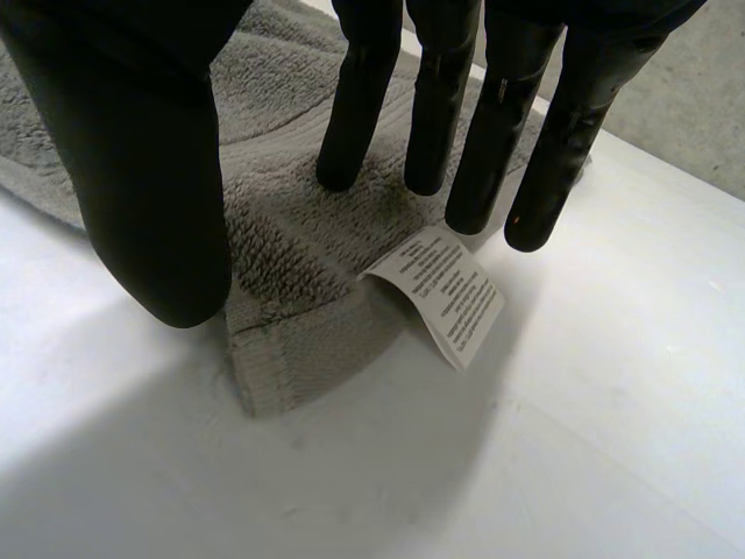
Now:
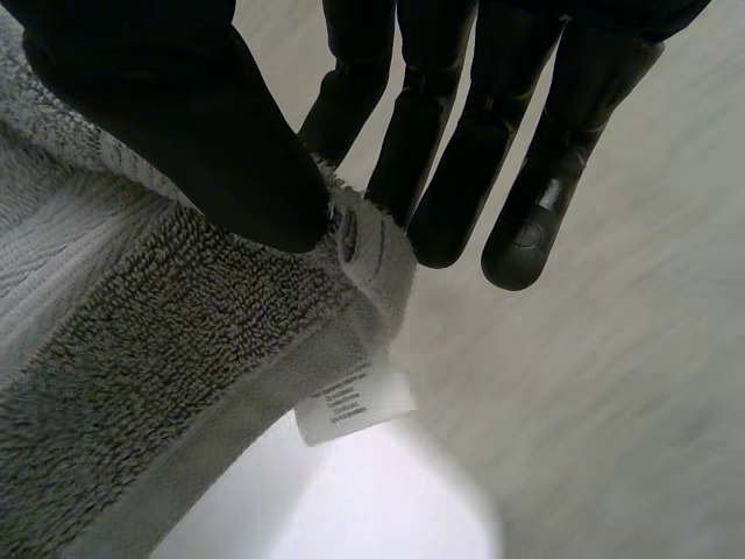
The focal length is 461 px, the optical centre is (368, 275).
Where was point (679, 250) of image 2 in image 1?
out of view
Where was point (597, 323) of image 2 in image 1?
out of view
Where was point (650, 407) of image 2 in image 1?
out of view
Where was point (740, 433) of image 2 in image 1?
out of view
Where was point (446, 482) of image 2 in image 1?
out of view
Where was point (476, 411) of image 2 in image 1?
out of view
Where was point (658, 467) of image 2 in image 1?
out of view
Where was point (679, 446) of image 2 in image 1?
out of view
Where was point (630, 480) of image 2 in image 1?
out of view
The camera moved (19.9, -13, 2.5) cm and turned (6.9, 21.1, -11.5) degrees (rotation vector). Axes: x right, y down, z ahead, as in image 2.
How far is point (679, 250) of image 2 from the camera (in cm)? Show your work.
In image 1: out of view, so can't triangulate
Estimated depth ≈ 49.6 cm
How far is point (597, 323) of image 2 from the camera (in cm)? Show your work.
In image 1: out of view, so can't triangulate
Estimated depth ≈ 53.1 cm
